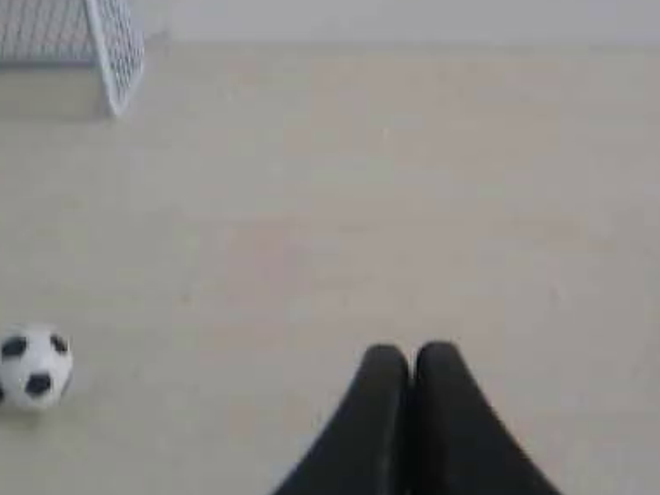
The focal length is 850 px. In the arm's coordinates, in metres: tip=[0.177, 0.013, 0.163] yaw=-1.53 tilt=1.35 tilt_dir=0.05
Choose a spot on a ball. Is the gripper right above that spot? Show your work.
Ball: pixel (28, 365)
Spot straight below the gripper: below the picture
Offset right in the picture ~ -0.157 m
Offset up in the picture ~ 0.162 m
Picture right, in the arm's axes = (cos(yaw), sin(yaw)) = (cos(-1.53), sin(-1.53)) = (0.041, -0.999)
Picture up, in the arm's axes = (-sin(yaw), cos(yaw)) = (0.999, 0.041)
Move = offset right * picture right + offset up * picture up = -0.157 * (0.041, -0.999) + 0.162 * (0.999, 0.041) = (0.155, 0.163) m
Goal = tip + move = (0.177, 0.013) + (0.155, 0.163) = (0.332, 0.176) m
Length of the move = sqrt(0.155**2 + 0.163**2) = 0.225 m
Lined up (within 0.02 m)? 0.225 >= 0.02, so no
